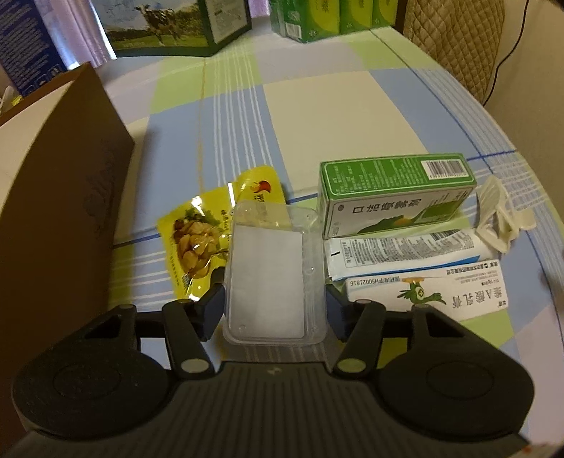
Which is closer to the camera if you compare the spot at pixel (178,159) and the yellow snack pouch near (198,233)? The nearer to the camera, of the spot at pixel (178,159) and the yellow snack pouch near (198,233), is the yellow snack pouch near (198,233).
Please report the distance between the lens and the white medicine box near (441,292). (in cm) From the lens, the white medicine box near (441,292) is about 14.7 cm away.
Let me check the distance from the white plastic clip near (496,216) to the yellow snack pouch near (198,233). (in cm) A string stretched from the white plastic clip near (496,216) to the yellow snack pouch near (198,233) would measure 22.4 cm.
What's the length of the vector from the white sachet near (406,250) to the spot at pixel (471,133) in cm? The Euclidean distance from the white sachet near (406,250) to the spot at pixel (471,133) measures 20.4 cm.
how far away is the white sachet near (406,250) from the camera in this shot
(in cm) The estimated depth of the white sachet near (406,250) from the camera is 17.8 cm.
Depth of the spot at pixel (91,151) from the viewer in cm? The spot at pixel (91,151) is at a depth of 17.5 cm.
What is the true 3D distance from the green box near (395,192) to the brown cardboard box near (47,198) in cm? As the crow flies, the green box near (395,192) to the brown cardboard box near (47,198) is 22.2 cm.
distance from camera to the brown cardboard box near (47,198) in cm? The camera is separated from the brown cardboard box near (47,198) by 12.2 cm.
